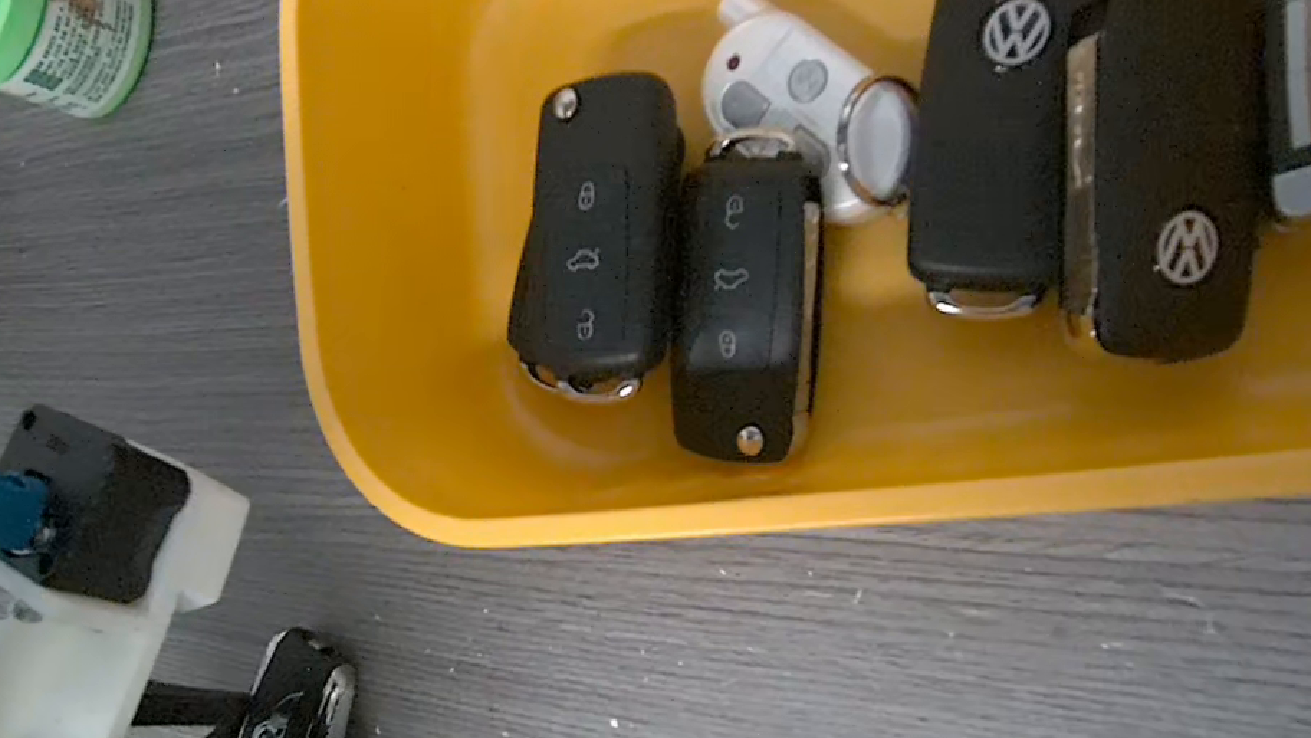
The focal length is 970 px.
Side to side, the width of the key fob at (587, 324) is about 34 millimetres.
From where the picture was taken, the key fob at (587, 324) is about 224 millimetres away.
